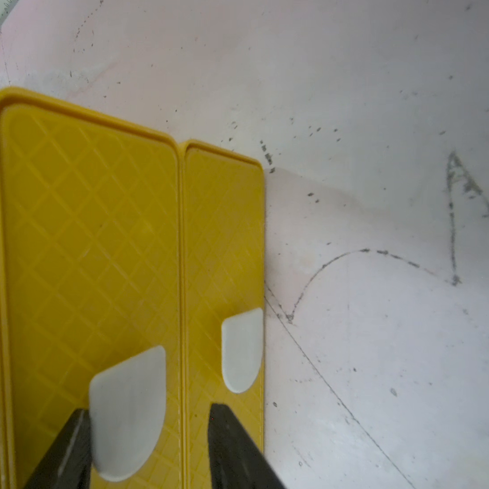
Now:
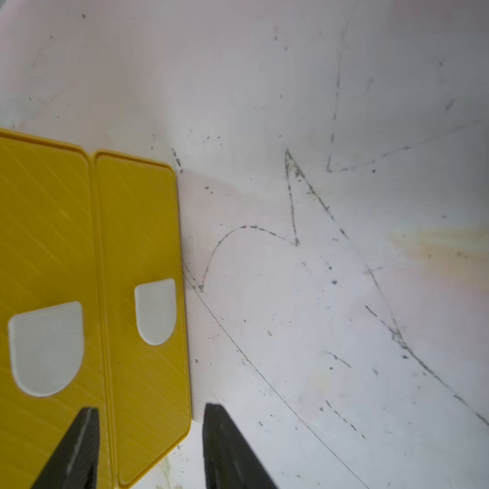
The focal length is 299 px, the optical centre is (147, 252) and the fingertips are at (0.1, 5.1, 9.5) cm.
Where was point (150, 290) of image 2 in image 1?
[238, 325]
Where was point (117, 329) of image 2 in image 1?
[197, 373]
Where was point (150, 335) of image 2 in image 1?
[235, 382]
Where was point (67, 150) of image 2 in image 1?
[156, 141]
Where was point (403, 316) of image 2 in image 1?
out of view
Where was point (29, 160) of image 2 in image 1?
[112, 152]
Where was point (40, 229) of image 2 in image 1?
[121, 249]
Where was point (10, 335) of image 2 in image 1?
[91, 403]
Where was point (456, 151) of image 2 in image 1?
out of view
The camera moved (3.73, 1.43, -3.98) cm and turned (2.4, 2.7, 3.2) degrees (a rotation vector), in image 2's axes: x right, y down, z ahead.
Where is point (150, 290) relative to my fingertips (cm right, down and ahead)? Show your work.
Match in image 1: (238, 325)
Lens distortion: small
With the camera's turn undone = (238, 325) rotated by (-2.4, -2.7, -3.2) degrees = (228, 333)
Disparity in x = 228 - 150 = 78 px
Pixels from centre = 228 - 147 = 81 px
Depth = (focal length · move right - pixels from centre · move ahead) / disparity = (299 · 3.73 - 81 · (-3.98)) / 78 = (1115.27 - (-322.38)) / 78 = 1437.65 / 78 = 18.4 cm
Right of the camera ≈ 0.2 cm
Down from the camera ≈ 2.2 cm
Offset = (right, down, depth) - fingertips = (0.2, 2.2, 18.4) - (0.1, 5.1, 9.5) = (0.1, -2.9, 8.9) cm
Between the fingers? no
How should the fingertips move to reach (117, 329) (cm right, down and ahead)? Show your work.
Match in image 1: (197, 373)
Lens distortion: small
With the camera's turn undone = (197, 373) rotated by (-2.4, -2.7, -3.2) degrees = (190, 384)
Disparity in x = 190 - 117 = 73 px
Pixels from centre = 190 - 147 = 43 px
Depth = (focal length · move right - pixels from centre · move ahead) / disparity = (299 · 3.73 - 43 · (-3.98)) / 73 = (1115.27 - (-171.14)) / 73 = 1286.41 / 73 = 17.6 cm
Right of the camera ≈ -1.7 cm
Down from the camera ≈ 4.3 cm
Offset = (right, down, depth) - fingertips = (-1.7, 4.3, 17.6) - (0.1, 5.1, 9.5) = (-1.8, -0.8, 8.1) cm
Between the fingers? no
